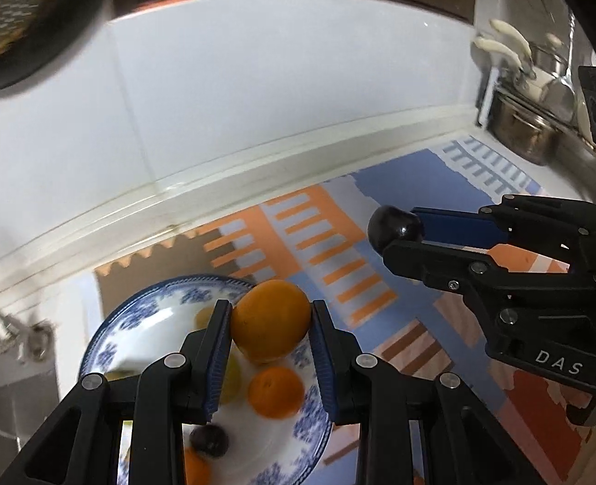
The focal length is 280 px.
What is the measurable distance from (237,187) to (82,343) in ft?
0.839

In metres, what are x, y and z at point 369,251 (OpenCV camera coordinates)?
(0.077, 0.010, 0.299)

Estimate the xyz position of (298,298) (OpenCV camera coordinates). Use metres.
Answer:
(0.000, 0.023, 0.113)

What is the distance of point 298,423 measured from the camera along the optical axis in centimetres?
17.6

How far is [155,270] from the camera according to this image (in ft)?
0.889

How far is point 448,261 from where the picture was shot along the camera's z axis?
0.111 m

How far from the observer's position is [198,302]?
0.243m

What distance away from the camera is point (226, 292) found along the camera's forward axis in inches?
9.80

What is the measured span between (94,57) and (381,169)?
1.277 feet

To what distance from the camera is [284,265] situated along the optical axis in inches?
11.21

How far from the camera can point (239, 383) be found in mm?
187

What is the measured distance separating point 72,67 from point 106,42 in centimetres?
3.8

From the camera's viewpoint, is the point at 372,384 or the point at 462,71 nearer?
the point at 372,384

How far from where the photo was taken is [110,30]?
151 millimetres

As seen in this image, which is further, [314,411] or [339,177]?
[339,177]

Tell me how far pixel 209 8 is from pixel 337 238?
0.905ft

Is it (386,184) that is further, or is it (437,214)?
(386,184)

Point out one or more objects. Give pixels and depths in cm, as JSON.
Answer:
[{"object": "orange", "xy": [272, 319], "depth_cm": 10.5}, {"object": "blue-patterned plate", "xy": [145, 314], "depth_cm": 23.0}]
